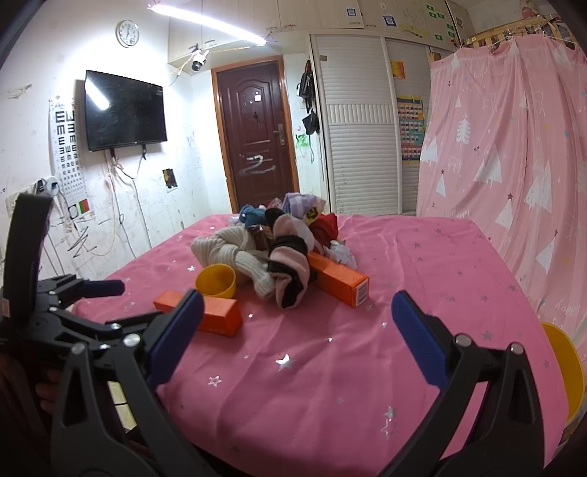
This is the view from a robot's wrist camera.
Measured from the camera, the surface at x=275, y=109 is 2.46 metres away.
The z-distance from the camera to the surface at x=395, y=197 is 2.19 metres.
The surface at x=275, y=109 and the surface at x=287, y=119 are 0.21 metres apart.
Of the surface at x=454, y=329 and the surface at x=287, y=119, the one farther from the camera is the surface at x=287, y=119.
